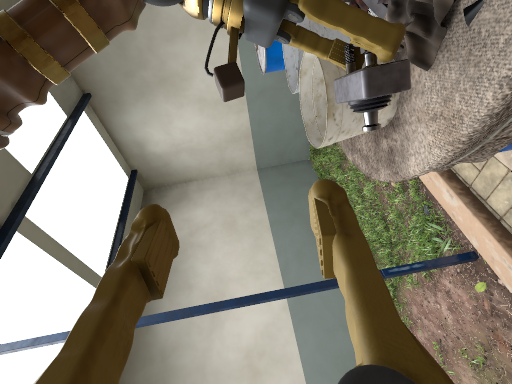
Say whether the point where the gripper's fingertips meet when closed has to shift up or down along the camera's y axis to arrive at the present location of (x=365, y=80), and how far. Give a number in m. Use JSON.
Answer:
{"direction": "up", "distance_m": 0.113}

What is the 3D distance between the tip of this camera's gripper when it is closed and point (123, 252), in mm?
55

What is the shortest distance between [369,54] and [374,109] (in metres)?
0.05

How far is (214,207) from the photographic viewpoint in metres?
4.08

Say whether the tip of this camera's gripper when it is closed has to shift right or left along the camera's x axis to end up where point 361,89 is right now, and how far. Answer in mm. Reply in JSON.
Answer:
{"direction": "right", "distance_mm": 104}

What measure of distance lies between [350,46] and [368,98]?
3.09 inches

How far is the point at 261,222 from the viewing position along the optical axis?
378.9cm

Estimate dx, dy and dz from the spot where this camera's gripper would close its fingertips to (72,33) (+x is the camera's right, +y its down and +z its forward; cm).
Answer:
(-13.6, -13.7, 7.3)

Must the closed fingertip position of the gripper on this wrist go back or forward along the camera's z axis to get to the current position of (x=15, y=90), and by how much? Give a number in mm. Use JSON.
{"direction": "forward", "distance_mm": 65}

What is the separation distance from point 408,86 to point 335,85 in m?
0.08

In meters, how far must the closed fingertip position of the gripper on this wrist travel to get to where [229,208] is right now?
3.92

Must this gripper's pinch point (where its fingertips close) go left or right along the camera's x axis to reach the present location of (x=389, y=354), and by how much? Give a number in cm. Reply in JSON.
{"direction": "right", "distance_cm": 3.6}

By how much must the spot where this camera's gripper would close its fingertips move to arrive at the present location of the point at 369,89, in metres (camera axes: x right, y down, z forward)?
(0.109, -0.105, 0.104)

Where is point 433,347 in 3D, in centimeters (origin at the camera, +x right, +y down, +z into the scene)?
(128.2, 112.3, 192.6)

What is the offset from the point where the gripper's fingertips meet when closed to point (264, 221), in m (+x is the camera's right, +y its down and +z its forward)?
(0.128, 0.406, 3.660)

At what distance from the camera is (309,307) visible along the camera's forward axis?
294.2 cm

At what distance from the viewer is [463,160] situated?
35.2 centimetres

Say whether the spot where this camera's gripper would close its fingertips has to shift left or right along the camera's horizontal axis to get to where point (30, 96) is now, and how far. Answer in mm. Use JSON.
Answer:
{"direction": "left", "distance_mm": 170}

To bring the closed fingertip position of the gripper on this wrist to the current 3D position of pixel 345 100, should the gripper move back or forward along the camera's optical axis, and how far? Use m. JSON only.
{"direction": "forward", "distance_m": 0.149}

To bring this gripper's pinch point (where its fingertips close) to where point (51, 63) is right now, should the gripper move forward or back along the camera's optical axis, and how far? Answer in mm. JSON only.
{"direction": "forward", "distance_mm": 73}
